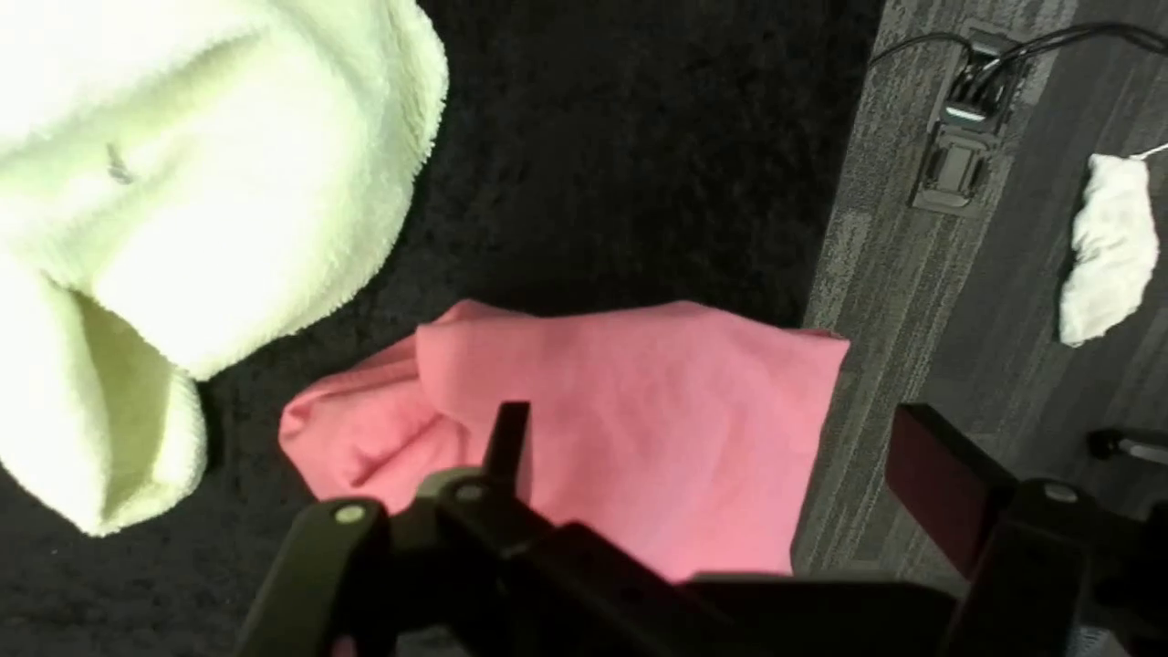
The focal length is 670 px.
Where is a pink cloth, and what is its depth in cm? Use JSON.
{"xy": [675, 391], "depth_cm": 21.9}
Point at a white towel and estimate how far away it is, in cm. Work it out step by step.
Pixel: (1113, 240)
Opposite edges: (1099, 336), (1129, 157)
Size in the image = sqrt((1129 - 1099)**2 + (336 - 157)**2) = 181 px
Actual size ~ 38.7 cm
Depth = focal length * actual size / size in the image = 670 * 38.7 / 181 = 143.3 cm
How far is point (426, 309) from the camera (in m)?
0.245
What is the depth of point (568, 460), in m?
0.208
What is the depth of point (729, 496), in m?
0.242
